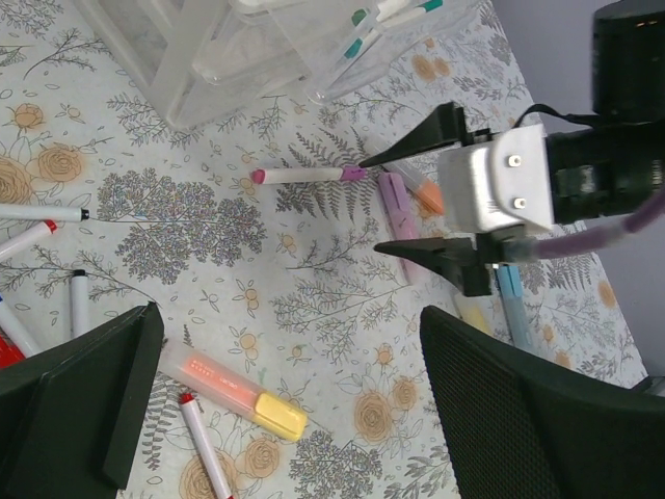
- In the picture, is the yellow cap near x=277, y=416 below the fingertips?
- Yes.
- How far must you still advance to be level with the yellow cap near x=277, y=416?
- 3.3 cm.
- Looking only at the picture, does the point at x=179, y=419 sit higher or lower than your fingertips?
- Lower.
